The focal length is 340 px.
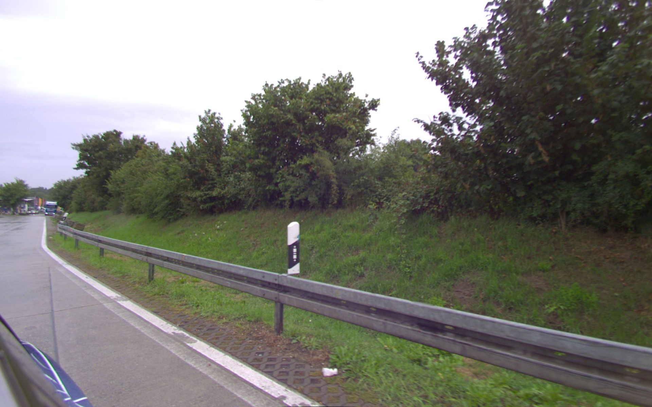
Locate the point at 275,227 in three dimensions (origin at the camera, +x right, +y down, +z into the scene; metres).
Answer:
(-1.33, 0.71, 9.94)

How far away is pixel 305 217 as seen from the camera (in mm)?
9822

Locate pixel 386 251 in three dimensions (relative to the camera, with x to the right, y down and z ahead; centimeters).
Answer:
(130, 96, 674)

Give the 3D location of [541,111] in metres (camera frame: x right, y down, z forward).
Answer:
(3.83, -1.54, 5.89)

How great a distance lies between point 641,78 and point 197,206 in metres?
13.8

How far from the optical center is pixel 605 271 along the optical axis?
4.64m

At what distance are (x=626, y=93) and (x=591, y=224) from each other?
200 cm

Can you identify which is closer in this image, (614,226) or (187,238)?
(614,226)

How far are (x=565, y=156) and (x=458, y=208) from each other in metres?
2.11

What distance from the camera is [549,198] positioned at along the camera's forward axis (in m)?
5.93

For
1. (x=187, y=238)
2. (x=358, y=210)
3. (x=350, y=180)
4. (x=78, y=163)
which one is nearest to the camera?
(x=358, y=210)

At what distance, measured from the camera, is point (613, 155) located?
16.1 ft

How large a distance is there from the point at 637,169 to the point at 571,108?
1363 millimetres

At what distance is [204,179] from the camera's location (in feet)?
46.7

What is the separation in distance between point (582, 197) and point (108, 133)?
41061 millimetres

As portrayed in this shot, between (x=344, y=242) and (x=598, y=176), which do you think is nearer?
(x=598, y=176)

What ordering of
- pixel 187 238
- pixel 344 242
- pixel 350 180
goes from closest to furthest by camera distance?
pixel 344 242 → pixel 350 180 → pixel 187 238

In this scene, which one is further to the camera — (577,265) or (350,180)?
(350,180)

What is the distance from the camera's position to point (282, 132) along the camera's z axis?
11.9m

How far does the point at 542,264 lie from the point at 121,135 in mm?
40271

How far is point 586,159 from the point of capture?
5428 millimetres

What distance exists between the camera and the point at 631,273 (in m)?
4.50

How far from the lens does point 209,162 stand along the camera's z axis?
1357 centimetres
